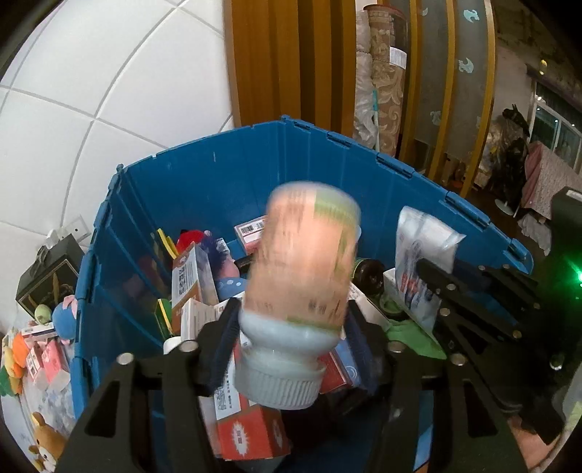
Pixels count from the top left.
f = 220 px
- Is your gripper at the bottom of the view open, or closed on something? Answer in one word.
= Closed
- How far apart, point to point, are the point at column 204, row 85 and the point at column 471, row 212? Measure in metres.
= 0.752
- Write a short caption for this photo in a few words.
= Robot gripper above a cluttered blue bin
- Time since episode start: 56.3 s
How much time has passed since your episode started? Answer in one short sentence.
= It has been 56.3 s since the episode started.
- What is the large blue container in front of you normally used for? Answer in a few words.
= Storing or carrying items
